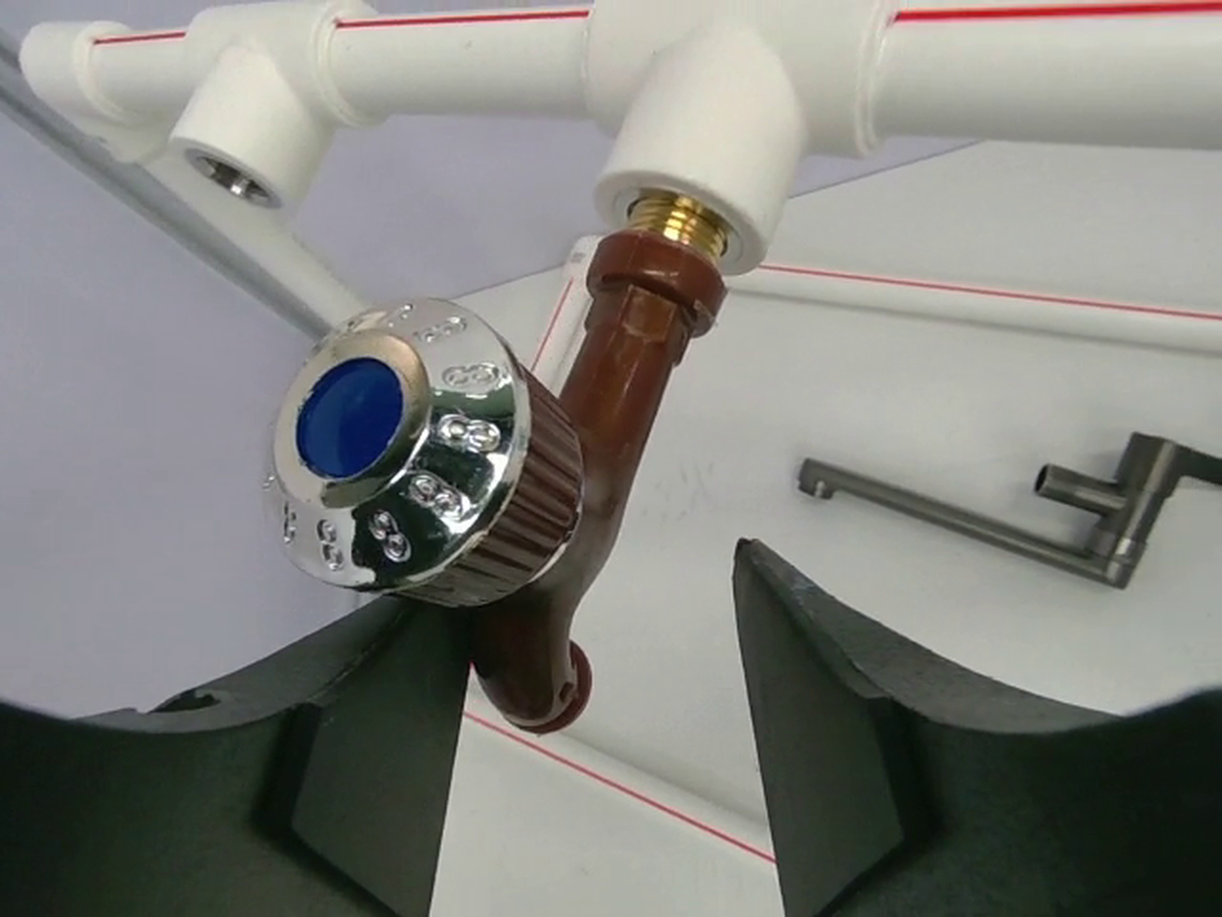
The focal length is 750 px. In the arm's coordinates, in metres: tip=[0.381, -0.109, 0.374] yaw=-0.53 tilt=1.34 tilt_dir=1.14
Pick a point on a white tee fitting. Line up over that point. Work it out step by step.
White tee fitting: pixel (715, 90)
Going straight down, the gripper lands at: (607, 556)
Gap right in the picture ≈ 0.036 m
Gap up in the picture ≈ 0.079 m
Picture right, in the arm's axes = (cos(yaw), sin(yaw)) = (cos(-0.53), sin(-0.53)) = (0.863, -0.506)
Picture up, in the arm's axes = (-sin(yaw), cos(yaw)) = (0.506, 0.863)
Move = gap right * picture right + gap up * picture up = 0.036 * (0.863, -0.506) + 0.079 * (0.506, 0.863) = (0.071, 0.050) m
New position = tip + move = (0.381, -0.109) + (0.071, 0.050) = (0.452, -0.059) m
Distance to move = sqrt(0.071^2 + 0.050^2) = 0.087 m
Lined up already (within 0.02 m)? 0.087 >= 0.02, so no
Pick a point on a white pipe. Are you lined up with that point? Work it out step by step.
White pipe: pixel (506, 62)
Going straight down, the gripper lands at: (607, 556)
Gap right in the picture ≈ -0.014 m
Gap up in the picture ≈ 0.117 m
Picture right, in the arm's axes = (cos(yaw), sin(yaw)) = (cos(-0.53), sin(-0.53)) = (0.863, -0.506)
Picture up, in the arm's axes = (-sin(yaw), cos(yaw)) = (0.506, 0.863)
Move = gap right * picture right + gap up * picture up = -0.014 * (0.863, -0.506) + 0.117 * (0.506, 0.863) = (0.047, 0.108) m
New position = tip + move = (0.381, -0.109) + (0.047, 0.108) = (0.428, -0.001) m
Distance to move = sqrt(0.047^2 + 0.108^2) = 0.118 m
Lined up (within 0.02 m)? 0.118 >= 0.02, so no
